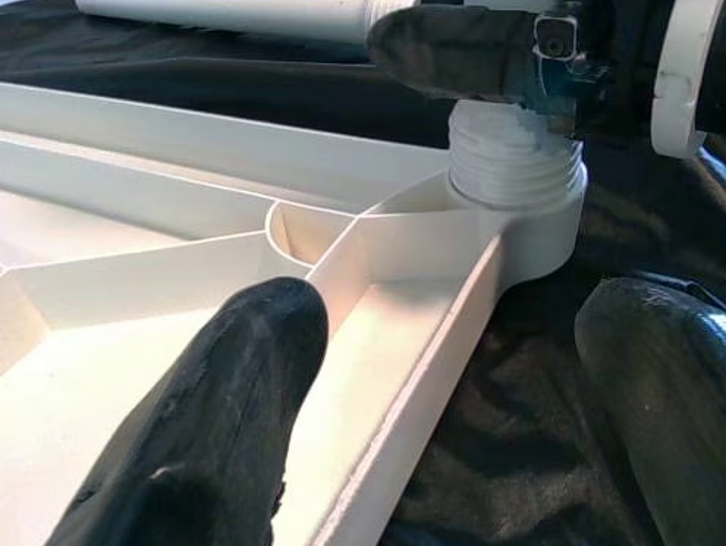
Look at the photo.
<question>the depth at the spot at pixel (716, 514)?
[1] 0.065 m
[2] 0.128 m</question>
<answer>1</answer>
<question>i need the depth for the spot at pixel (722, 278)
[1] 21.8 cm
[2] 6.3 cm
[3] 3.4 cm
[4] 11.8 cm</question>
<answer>1</answer>
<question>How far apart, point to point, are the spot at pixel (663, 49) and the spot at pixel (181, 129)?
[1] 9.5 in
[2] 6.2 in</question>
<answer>1</answer>
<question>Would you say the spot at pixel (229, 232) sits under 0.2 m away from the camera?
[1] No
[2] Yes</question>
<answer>1</answer>
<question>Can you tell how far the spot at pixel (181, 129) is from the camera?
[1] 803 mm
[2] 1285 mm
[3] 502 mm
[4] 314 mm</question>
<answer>4</answer>
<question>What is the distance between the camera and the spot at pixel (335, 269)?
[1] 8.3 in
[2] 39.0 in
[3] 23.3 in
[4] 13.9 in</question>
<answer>1</answer>
